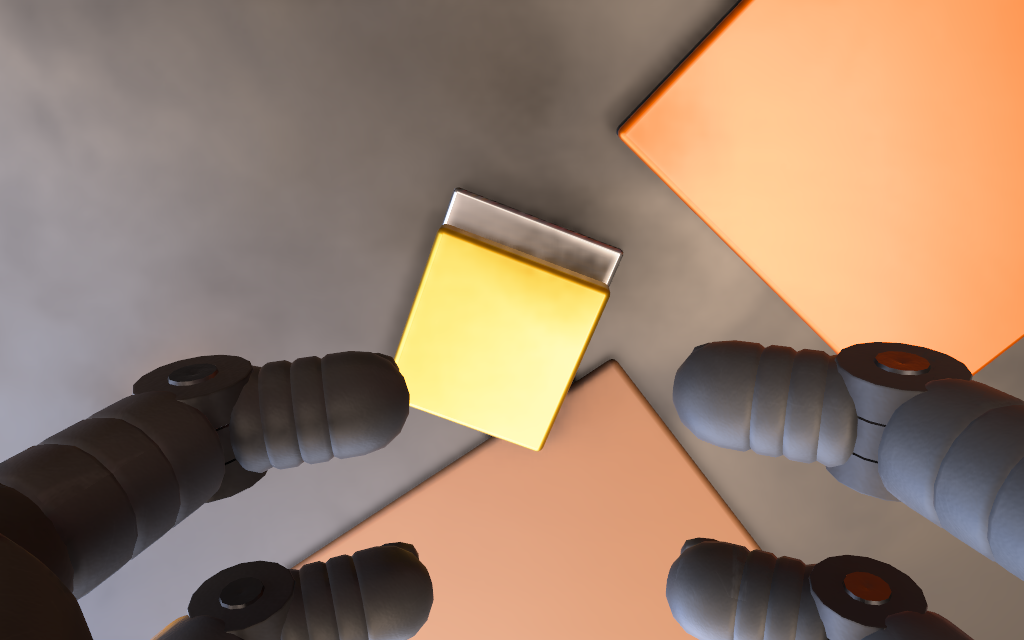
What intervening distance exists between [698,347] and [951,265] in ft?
0.39

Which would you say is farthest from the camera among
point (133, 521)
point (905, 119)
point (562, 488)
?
point (562, 488)

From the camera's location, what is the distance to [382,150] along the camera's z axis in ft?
0.65

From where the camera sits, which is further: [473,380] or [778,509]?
[778,509]

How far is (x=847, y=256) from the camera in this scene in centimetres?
19.3

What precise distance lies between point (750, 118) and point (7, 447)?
0.25 m

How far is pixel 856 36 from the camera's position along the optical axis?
0.573ft

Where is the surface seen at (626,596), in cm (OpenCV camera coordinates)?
(3.8, 9.1, 24.2)

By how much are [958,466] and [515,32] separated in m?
0.15

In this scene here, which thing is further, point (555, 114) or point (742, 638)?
point (555, 114)

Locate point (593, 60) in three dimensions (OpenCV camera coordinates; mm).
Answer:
(21, -67, 188)

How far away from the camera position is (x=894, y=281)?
195 millimetres

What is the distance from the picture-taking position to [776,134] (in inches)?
7.21

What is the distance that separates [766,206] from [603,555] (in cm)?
12.1

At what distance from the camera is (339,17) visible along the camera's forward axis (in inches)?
7.36

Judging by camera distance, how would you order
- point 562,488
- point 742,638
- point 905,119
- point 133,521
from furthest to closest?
point 562,488, point 905,119, point 742,638, point 133,521

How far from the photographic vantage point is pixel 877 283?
0.20m

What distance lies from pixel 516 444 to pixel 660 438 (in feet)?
0.14

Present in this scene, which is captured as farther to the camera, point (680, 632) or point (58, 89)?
point (680, 632)

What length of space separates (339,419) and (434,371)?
0.343 feet

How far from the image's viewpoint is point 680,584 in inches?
4.65

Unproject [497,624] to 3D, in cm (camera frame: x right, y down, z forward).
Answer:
(-0.5, 10.3, 24.8)

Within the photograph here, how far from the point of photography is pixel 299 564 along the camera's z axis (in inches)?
9.62
